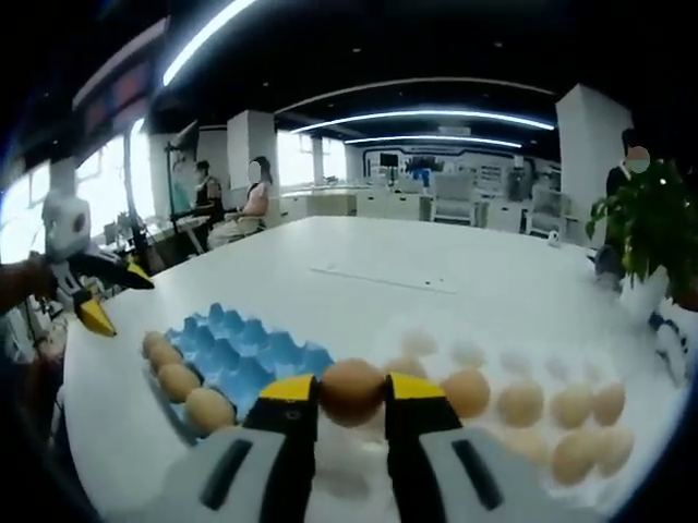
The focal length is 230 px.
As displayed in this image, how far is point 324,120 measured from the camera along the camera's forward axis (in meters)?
4.617

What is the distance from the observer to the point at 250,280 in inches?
17.38

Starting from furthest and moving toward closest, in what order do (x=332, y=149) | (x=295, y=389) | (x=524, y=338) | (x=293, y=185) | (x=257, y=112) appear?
(x=332, y=149) > (x=293, y=185) > (x=257, y=112) > (x=524, y=338) > (x=295, y=389)

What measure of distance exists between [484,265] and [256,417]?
52.5 centimetres

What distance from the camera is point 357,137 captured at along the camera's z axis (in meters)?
5.977

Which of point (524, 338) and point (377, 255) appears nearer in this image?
point (524, 338)

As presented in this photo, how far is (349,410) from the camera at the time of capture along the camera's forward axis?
9.7 centimetres

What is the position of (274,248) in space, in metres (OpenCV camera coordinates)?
(-0.228, -0.060, 0.641)

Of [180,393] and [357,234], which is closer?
[180,393]

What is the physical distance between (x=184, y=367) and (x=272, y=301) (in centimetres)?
21.4

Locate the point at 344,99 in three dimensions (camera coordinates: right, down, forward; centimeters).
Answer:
(-16.3, -334.0, 359.0)

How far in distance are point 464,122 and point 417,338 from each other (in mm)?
6422

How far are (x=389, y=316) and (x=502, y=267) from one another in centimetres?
33.1

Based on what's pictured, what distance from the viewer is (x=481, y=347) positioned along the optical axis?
0.646ft

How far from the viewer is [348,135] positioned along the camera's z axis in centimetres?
595.9

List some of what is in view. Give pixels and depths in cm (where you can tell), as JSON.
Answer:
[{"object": "white tray", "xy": [513, 436]}, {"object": "egg", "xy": [351, 390], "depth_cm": 10.2}]

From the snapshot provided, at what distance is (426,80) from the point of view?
2.510m

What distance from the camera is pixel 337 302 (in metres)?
0.352
